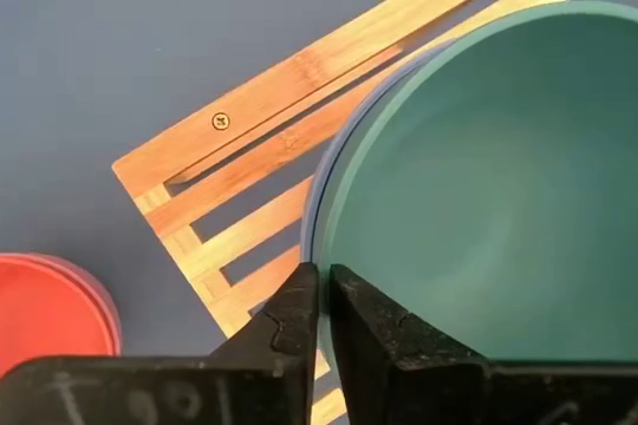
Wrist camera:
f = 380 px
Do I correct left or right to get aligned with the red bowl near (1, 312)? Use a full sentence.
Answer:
With respect to the fingers, the red bowl near (1, 312) is located on the left.
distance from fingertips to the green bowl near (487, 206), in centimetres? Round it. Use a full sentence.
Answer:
The straight-line distance between the gripper tips and the green bowl near (487, 206) is 9 centimetres.
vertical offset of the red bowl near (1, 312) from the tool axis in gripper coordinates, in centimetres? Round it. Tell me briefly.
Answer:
Go 13 centimetres down.
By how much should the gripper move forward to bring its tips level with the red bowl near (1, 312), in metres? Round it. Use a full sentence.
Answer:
Moving straight along its axis, the tool tip reaches the level of the red bowl near (1, 312) after 0.17 metres.
